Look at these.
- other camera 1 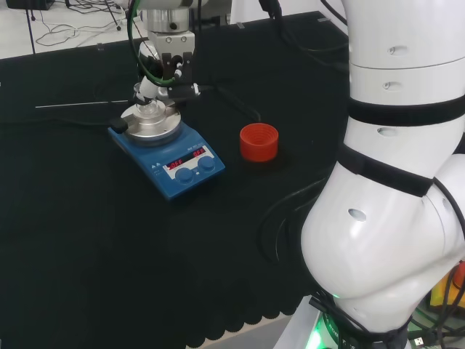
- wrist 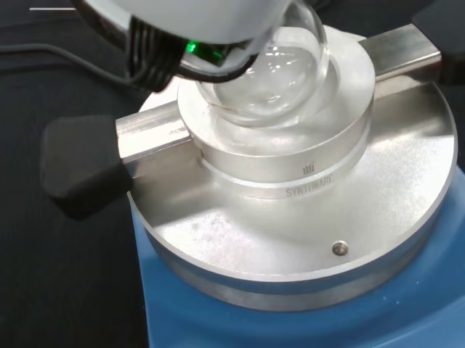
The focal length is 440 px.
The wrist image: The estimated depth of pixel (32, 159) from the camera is 0.333 m.
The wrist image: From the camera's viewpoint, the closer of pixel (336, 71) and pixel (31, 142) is pixel (336, 71).
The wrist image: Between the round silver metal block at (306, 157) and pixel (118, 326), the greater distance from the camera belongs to pixel (118, 326).
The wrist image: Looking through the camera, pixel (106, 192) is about 0.173 m away.
